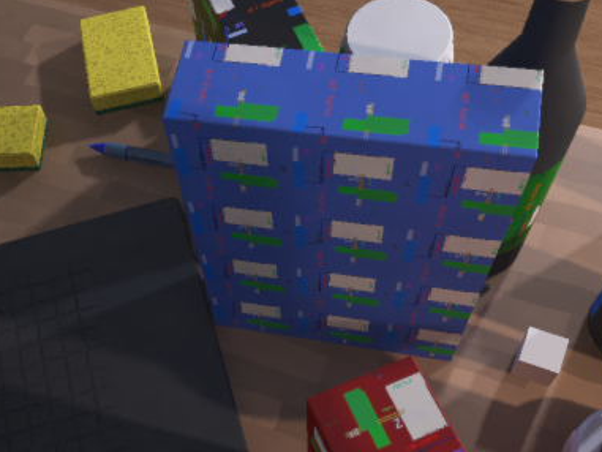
depth of the cube at (539,356) (cm)	63.9
the surface at (465,116) z-depth (cm)	44.4
camera-nearest of the surface at (519,400) and the surface at (436,143)	surface at (436,143)
